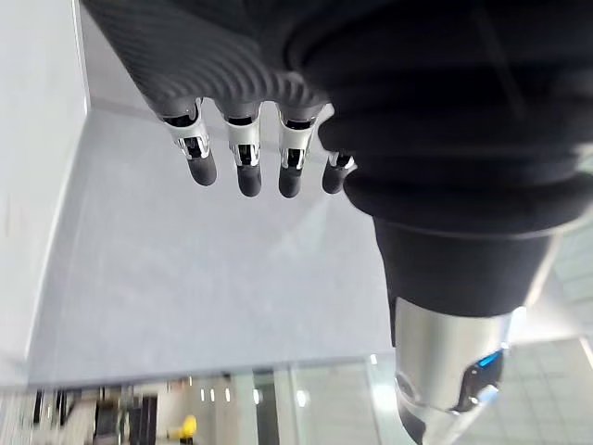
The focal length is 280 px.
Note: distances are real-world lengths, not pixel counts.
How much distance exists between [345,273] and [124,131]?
1.976 feet

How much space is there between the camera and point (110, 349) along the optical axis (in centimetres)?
41.7

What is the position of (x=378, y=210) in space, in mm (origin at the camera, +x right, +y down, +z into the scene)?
(18, -5, 68)

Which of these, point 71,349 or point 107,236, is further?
point 107,236

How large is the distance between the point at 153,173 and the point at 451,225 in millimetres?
643

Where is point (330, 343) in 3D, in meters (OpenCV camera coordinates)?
(0.059, 0.243, 0.609)

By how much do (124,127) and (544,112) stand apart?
732 millimetres

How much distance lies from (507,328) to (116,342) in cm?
50.3

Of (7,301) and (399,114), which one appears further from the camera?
(7,301)

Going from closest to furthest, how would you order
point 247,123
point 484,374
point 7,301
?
point 484,374, point 247,123, point 7,301

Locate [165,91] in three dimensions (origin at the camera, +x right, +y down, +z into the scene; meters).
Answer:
(-0.042, -0.043, 0.086)

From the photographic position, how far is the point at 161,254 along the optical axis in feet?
1.697

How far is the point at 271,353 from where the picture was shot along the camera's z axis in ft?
1.762

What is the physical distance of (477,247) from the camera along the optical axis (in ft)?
0.213

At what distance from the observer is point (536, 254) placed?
0.213 feet

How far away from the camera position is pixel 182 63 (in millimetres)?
74

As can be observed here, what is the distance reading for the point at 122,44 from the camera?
6.7 centimetres

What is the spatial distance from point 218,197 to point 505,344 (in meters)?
0.621

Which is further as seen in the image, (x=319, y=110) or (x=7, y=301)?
(x=7, y=301)

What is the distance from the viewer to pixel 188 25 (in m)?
0.062

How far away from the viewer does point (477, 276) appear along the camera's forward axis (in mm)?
69

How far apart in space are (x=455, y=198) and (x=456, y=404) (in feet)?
0.292

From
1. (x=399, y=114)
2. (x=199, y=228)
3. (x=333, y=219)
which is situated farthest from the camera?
(x=333, y=219)
